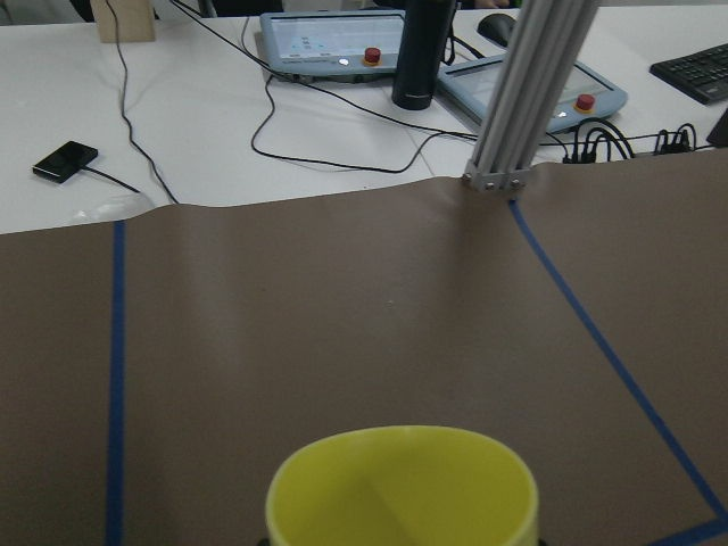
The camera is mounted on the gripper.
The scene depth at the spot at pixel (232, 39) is 91.3 centimetres.
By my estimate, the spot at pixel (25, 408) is 37.9 centimetres from the camera.
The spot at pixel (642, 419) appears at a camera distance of 42.0 centimetres.
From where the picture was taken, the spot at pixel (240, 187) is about 68.5 centimetres away.
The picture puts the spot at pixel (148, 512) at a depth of 34.1 centimetres.
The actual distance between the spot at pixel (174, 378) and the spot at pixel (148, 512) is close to 9.9 centimetres.
